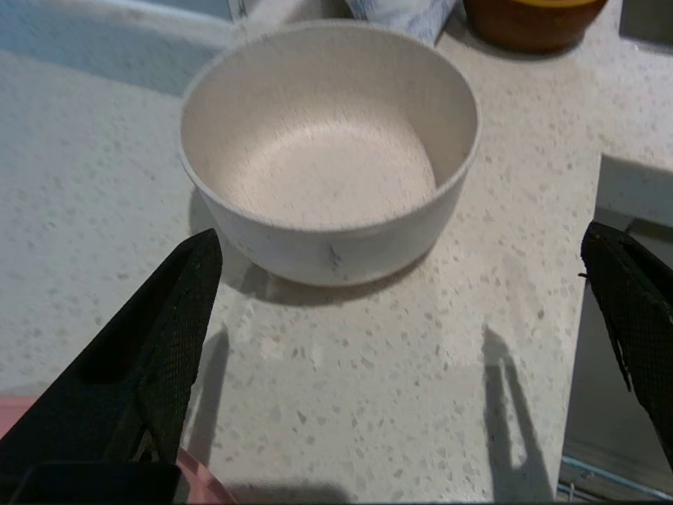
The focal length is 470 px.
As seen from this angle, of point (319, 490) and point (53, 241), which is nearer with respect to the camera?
point (319, 490)

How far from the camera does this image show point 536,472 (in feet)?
0.493

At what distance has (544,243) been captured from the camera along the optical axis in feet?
0.640

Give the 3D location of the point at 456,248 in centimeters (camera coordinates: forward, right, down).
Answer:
(19.7, 5.1, -0.1)

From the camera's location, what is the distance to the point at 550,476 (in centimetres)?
15.0

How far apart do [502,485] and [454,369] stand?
0.040 meters

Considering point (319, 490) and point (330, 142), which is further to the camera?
point (330, 142)

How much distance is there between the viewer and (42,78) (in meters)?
0.283

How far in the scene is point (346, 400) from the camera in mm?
168

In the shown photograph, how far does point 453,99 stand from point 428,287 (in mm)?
76

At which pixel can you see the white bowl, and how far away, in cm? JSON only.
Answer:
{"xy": [329, 151], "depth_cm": 22.8}

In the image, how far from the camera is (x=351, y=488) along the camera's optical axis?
0.152 m

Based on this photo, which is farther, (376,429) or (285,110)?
(285,110)

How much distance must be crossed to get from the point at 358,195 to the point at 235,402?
0.101 meters

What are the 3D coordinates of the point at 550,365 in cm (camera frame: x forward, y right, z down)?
(16.8, 7.8, 4.2)

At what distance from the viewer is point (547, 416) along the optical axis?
0.522 feet

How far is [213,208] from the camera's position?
0.160 metres

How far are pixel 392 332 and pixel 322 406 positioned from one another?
38mm
